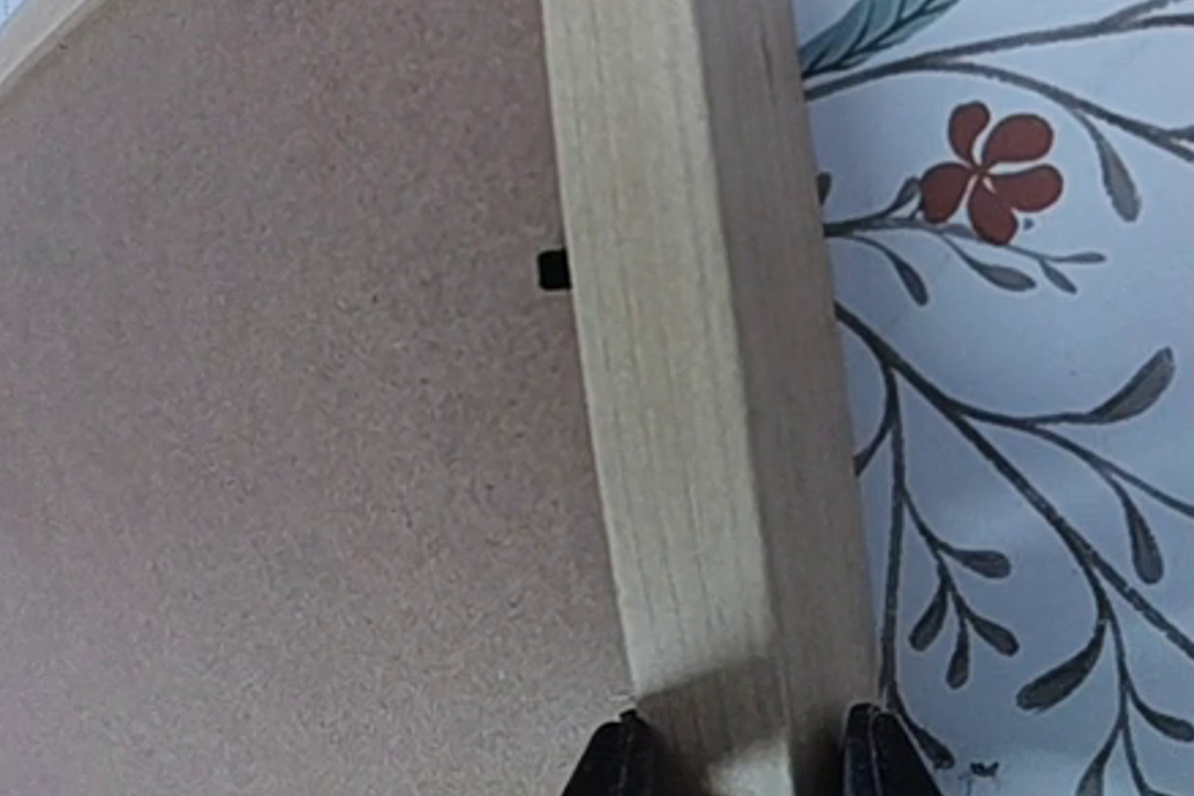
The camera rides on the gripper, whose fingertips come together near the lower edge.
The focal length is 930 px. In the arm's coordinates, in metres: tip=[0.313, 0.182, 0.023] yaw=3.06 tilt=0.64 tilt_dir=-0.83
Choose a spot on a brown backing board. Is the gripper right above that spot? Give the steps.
Brown backing board: at (282, 650)
Where the gripper would land: (751, 760)
Offset right in the image ≈ -0.106 m
Offset up in the image ≈ -0.016 m, after correcting for the viewing angle (in raw pixels, the point is above the landing spot)
Image right, in the arm's axes = (cos(yaw), sin(yaw)) = (cos(3.06), sin(3.06)) = (-0.997, 0.082)
Image up, in the arm's axes = (-sin(yaw), cos(yaw)) = (-0.082, -0.997)
Move = offset right × image right + offset up × image up = -0.106 × (-0.997, 0.082) + (-0.016) × (-0.082, -0.997) = (0.107, 0.007) m
Target = tip + move = (0.313, 0.182) + (0.107, 0.007) = (0.420, 0.189) m
Length of the move = √(0.107² + 0.007²) = 0.107 m
Lined up (within 0.02 m)? 0.107 ≥ 0.02, so no
